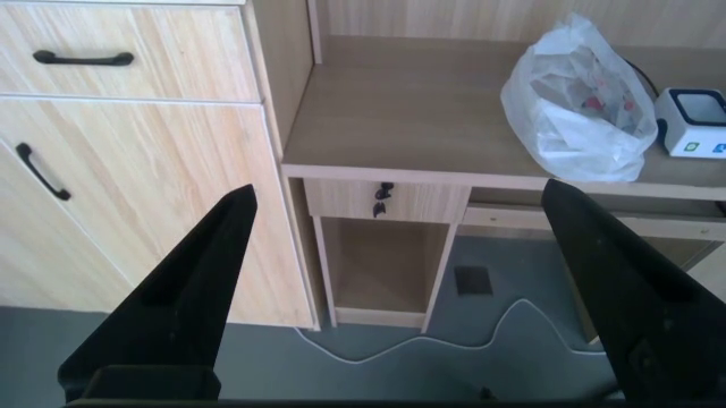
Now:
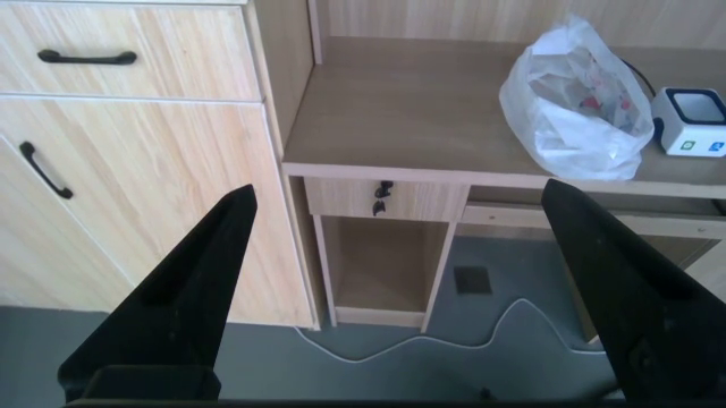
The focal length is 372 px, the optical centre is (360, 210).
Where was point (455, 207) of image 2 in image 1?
[456, 209]
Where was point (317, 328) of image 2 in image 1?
[317, 328]
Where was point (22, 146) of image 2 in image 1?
[18, 148]
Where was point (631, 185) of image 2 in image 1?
[634, 187]
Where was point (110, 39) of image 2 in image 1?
[107, 40]
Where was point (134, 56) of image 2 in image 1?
[131, 57]
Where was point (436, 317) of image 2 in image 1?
[436, 318]
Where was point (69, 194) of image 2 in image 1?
[67, 195]
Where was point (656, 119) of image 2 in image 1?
[659, 120]
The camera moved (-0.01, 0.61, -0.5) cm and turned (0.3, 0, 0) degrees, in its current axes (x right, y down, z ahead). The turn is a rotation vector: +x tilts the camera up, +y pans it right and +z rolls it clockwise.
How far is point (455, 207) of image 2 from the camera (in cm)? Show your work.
In image 1: (456, 209)
Lens distortion: small
Corrected for the turn = (456, 209) rotated by (-0.3, 0, 0) degrees = (456, 211)
Shift in y = 211 - 207 = 4 px, too small to triangulate
Estimated depth ≈ 60.1 cm
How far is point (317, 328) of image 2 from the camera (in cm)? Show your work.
In image 1: (317, 328)
Lens distortion: small
Corrected for the turn = (317, 328) rotated by (-0.3, 0, 0) degrees = (317, 330)
Shift in y = 330 - 328 = 2 px, too small to triangulate
Estimated depth ≈ 94.6 cm
